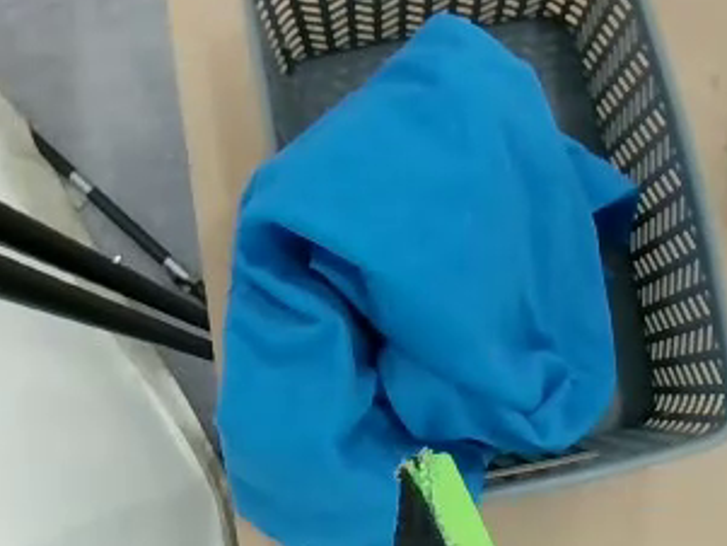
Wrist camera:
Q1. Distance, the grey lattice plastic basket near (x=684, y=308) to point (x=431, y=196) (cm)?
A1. 18.2 cm

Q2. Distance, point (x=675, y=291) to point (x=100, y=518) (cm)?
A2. 69.7 cm

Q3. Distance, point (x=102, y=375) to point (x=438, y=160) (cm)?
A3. 93.5 cm

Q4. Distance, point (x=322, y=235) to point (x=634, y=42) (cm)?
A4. 23.3 cm

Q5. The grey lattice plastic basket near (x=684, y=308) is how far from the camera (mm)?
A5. 477 mm

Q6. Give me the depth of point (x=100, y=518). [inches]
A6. 36.5 in

